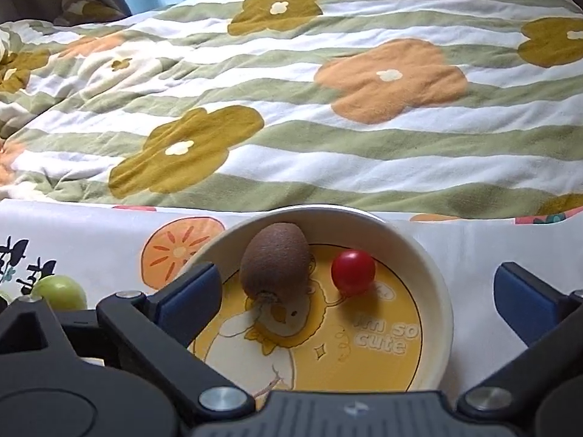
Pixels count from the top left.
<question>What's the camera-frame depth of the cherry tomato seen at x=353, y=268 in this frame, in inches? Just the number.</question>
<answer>12.1</answer>
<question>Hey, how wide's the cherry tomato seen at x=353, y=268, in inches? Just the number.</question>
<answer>1.2</answer>
